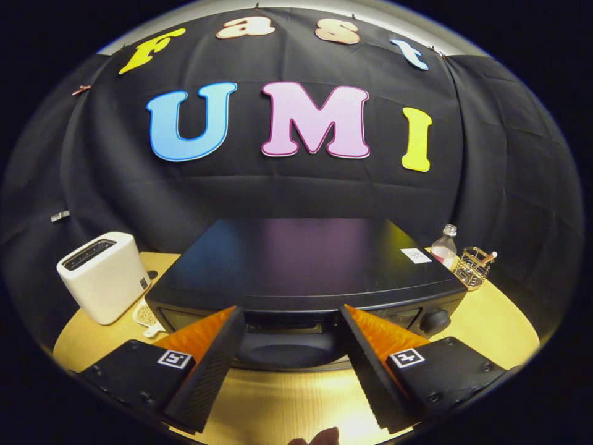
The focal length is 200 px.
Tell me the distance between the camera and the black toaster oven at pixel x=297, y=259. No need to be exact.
~21 centimetres
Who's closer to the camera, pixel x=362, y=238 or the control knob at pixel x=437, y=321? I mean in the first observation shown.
the control knob at pixel x=437, y=321
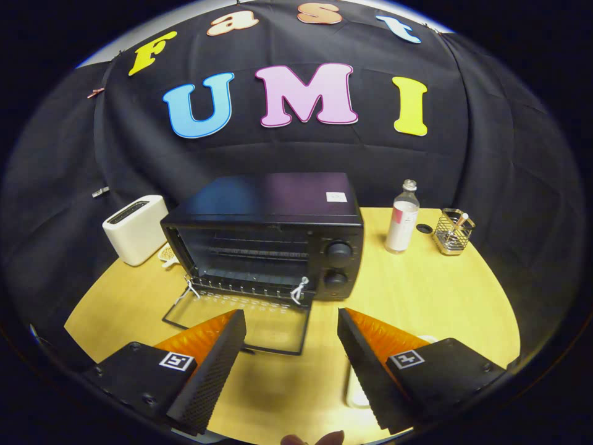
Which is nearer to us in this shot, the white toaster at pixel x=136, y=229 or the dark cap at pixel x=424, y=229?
the white toaster
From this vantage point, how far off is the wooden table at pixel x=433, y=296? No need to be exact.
~31 centimetres
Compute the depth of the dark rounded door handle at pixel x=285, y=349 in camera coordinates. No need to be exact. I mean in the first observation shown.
~11 centimetres
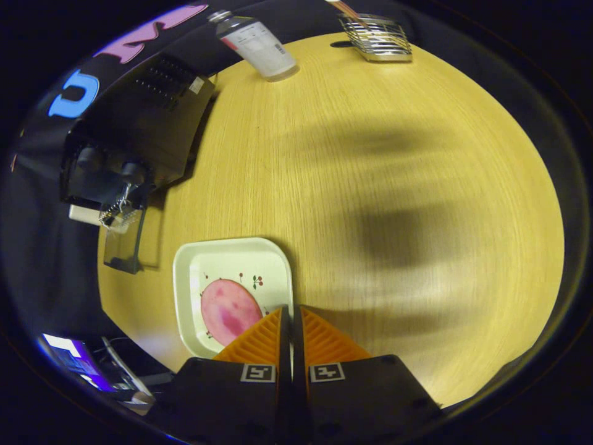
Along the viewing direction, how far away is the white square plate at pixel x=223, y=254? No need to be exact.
~18 centimetres
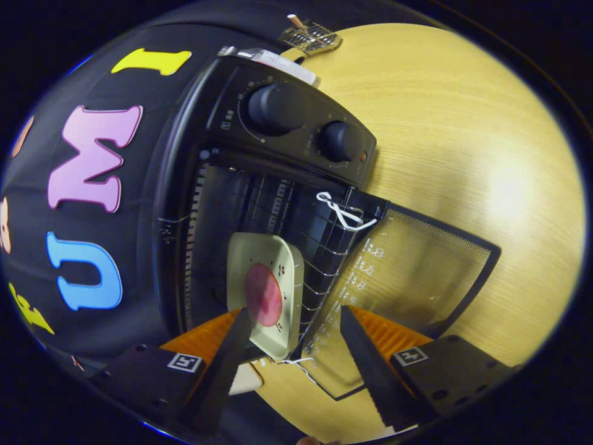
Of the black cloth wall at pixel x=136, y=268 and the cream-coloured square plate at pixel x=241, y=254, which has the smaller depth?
the cream-coloured square plate
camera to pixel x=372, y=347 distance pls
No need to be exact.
~8 centimetres
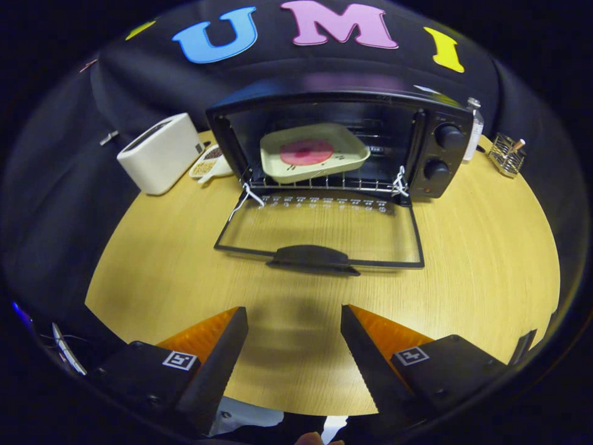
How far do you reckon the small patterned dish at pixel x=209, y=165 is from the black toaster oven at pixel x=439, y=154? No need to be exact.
~46 centimetres
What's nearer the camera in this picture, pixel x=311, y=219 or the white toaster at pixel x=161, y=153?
pixel x=311, y=219
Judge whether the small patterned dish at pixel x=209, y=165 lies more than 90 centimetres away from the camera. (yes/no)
no
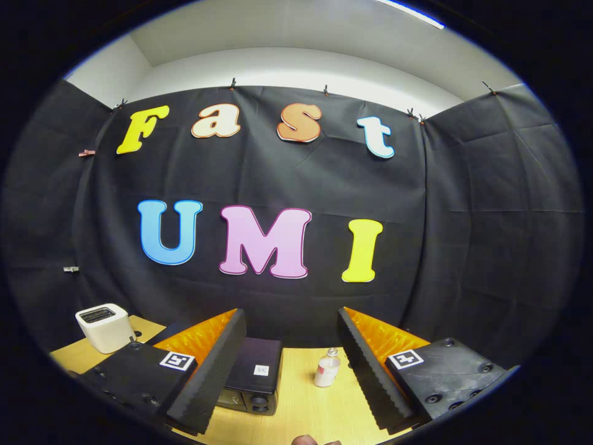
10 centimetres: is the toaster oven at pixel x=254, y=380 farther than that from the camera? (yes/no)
yes
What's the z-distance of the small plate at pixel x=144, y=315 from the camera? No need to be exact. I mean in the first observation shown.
~27 centimetres
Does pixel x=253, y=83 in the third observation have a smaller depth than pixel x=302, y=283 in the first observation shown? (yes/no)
no
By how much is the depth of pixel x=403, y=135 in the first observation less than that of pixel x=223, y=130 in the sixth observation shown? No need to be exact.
17 centimetres
